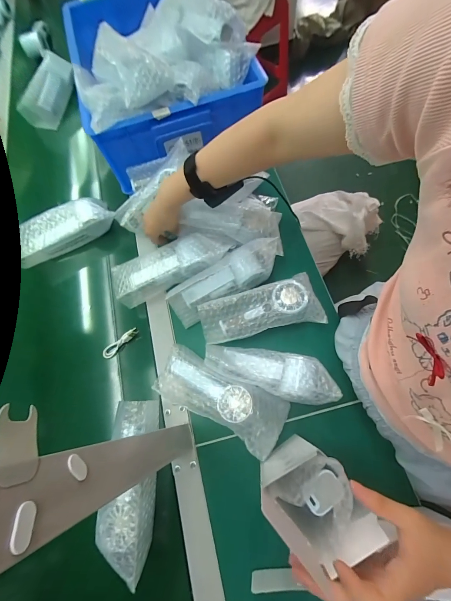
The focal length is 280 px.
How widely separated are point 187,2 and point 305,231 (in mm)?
775

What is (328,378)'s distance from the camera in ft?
1.339

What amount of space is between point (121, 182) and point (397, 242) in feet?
4.693

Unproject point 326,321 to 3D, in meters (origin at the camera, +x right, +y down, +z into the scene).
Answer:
(0.165, 0.035, 0.457)

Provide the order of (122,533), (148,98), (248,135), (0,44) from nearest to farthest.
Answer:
(248,135) → (122,533) → (148,98) → (0,44)

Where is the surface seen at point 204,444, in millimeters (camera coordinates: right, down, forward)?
(-34, 232, 449)

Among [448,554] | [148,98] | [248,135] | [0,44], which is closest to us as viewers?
[448,554]

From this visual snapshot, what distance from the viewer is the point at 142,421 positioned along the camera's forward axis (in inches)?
15.75

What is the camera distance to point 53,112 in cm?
76.1

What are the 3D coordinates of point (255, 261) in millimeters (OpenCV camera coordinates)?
(52, -68, 485)

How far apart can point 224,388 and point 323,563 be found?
0.219 metres

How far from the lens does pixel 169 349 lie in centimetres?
55.7

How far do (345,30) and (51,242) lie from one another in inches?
105.27

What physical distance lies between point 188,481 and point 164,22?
0.790 m

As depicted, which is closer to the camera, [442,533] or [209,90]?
[442,533]

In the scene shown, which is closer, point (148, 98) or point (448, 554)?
point (448, 554)

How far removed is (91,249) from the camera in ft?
2.100

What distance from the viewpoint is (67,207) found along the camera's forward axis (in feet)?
1.845

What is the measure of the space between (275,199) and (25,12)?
1351 mm

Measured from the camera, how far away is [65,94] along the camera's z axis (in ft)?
2.533

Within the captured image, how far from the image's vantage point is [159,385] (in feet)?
1.476

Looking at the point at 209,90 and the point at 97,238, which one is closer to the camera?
the point at 209,90

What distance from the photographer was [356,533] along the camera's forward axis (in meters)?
0.250
